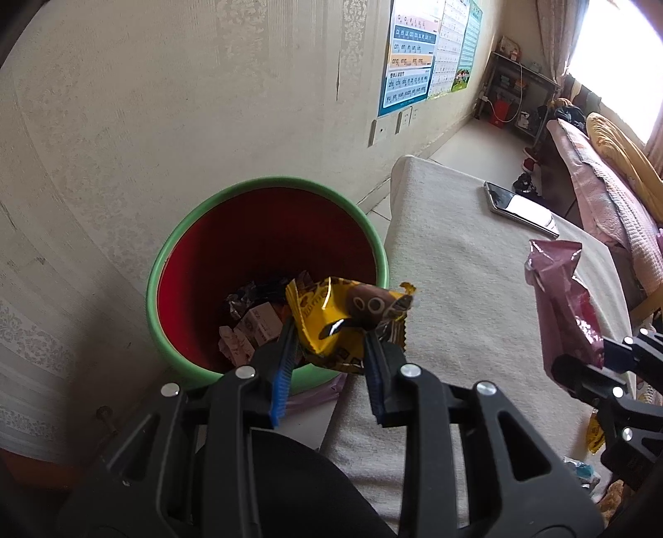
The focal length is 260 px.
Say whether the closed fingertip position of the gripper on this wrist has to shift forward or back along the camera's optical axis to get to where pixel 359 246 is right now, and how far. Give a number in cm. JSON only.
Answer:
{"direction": "forward", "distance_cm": 14.6}

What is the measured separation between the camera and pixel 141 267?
1.070ft

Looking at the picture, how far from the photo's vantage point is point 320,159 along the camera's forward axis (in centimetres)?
56.3

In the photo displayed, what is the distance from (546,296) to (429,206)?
9.86 inches

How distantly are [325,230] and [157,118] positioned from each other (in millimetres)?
269

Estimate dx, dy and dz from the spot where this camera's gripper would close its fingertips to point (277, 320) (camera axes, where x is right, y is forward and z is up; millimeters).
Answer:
(-75, 223, -51)

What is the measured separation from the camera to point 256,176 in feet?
1.43

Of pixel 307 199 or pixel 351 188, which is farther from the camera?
pixel 351 188

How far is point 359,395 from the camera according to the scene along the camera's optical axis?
192 millimetres

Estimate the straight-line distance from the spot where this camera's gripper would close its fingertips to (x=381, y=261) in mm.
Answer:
119

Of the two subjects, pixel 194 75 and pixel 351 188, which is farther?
pixel 351 188

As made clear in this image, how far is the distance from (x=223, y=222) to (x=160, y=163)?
4.98 inches

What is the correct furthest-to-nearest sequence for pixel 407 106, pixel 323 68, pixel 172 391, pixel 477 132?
1. pixel 477 132
2. pixel 407 106
3. pixel 323 68
4. pixel 172 391

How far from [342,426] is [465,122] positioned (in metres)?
2.26

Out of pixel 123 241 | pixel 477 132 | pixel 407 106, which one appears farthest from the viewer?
pixel 477 132

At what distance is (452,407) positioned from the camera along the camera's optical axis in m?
0.06

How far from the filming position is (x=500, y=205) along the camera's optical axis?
0.33 meters

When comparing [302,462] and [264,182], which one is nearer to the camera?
[302,462]

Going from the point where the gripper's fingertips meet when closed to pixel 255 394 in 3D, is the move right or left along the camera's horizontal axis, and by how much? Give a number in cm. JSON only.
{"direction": "left", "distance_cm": 2.3}

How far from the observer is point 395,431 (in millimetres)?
172

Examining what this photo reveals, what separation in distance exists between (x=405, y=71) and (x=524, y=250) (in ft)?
2.11

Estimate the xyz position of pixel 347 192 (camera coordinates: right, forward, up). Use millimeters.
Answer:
(52, 765, 209)

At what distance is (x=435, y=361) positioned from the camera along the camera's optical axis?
8.23 inches

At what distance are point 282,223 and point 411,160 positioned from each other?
0.25 m

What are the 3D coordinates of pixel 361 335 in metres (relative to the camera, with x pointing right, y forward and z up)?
(0.013, 0.106, -0.032)

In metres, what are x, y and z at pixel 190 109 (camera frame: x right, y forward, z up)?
(-0.185, 0.258, 0.200)

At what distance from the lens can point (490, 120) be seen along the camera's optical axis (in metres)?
1.82
